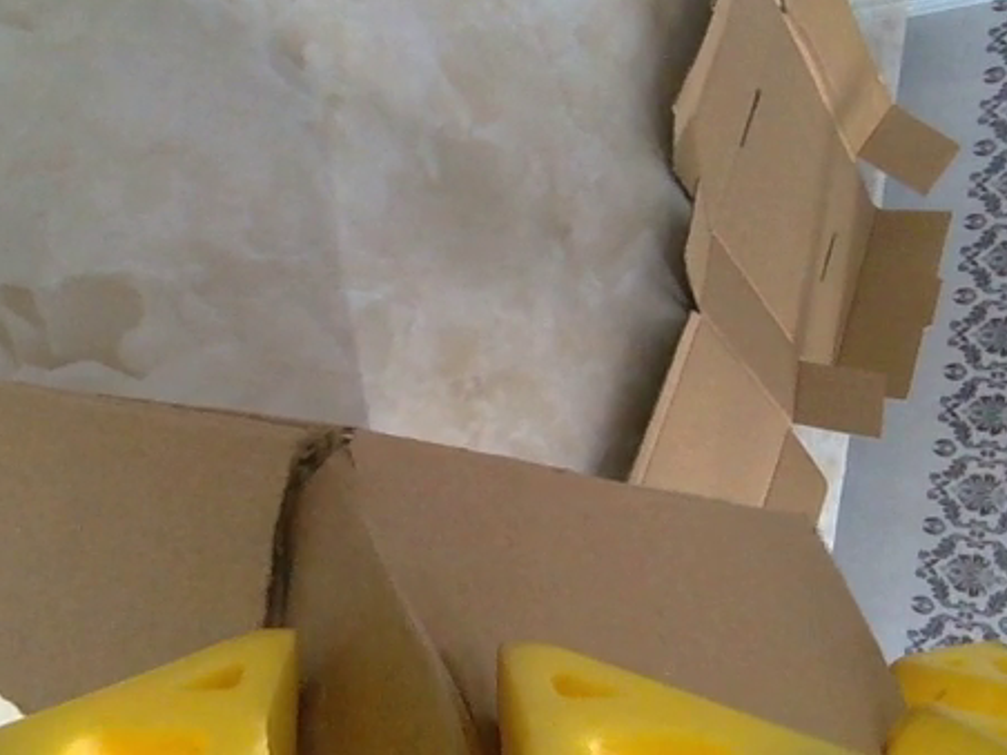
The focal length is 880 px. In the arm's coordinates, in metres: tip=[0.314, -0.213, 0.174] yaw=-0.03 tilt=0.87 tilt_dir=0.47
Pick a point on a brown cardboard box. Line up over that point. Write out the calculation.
Brown cardboard box: at (76, 537)
Spot straight below the gripper: (398, 681)
Gap right in the picture ≈ -0.005 m
Gap up in the picture ≈ 0.004 m
Picture right, in the arm's axes = (cos(yaw), sin(yaw)) = (cos(-0.03), sin(-0.03)) = (1.000, -0.030)
Picture up, in the arm's axes = (-sin(yaw), cos(yaw)) = (0.030, 1.000)
Move = gap right × picture right + gap up × picture up = -0.005 × (1.000, -0.030) + 0.004 × (0.030, 1.000) = (-0.005, 0.004) m
Goal = tip + move = (0.314, -0.213) + (-0.005, 0.004) = (0.309, -0.209) m
Distance to move = √((-0.005)² + 0.004²) = 0.006 m
Lined up already (within 0.02 m)? 0.006 < 0.02, so yes
